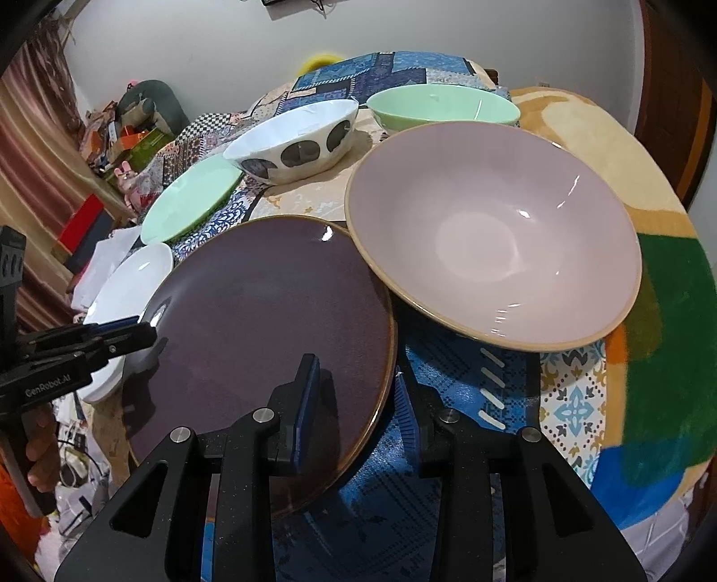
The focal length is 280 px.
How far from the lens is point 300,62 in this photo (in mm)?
1052

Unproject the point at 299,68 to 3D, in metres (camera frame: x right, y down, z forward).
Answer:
(-0.272, -1.226, 1.082)

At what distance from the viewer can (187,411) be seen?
5.31 inches

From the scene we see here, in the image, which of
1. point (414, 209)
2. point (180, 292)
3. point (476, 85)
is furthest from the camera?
point (476, 85)

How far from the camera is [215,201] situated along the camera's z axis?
269 mm

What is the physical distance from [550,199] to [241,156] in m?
0.233

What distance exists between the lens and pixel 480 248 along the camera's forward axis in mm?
153

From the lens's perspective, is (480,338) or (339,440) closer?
(480,338)

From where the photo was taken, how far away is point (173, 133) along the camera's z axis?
1187 millimetres

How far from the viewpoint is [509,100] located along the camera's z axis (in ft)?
0.763

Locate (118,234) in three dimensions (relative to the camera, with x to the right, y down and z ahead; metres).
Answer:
(-0.718, -0.195, 0.615)

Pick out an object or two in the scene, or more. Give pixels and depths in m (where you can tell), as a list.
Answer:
- plate [268, 323]: 0.157 m
- pink bowl [493, 241]: 0.153 m
- curtain [40, 148]

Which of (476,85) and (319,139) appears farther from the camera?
(476,85)

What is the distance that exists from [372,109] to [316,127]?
10.2 centimetres

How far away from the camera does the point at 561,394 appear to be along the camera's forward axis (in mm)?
95

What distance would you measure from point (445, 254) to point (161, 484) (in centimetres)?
17.0

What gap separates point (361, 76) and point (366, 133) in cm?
47.9

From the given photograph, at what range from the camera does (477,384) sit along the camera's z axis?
0.110 meters
